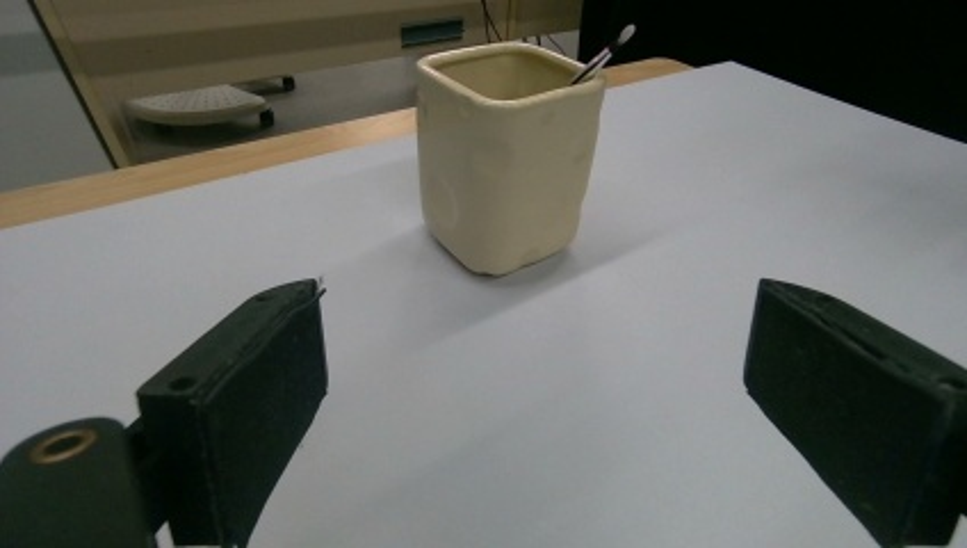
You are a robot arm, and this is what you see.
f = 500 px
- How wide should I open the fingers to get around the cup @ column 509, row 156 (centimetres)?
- 9 cm
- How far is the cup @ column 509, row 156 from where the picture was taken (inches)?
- 9 in
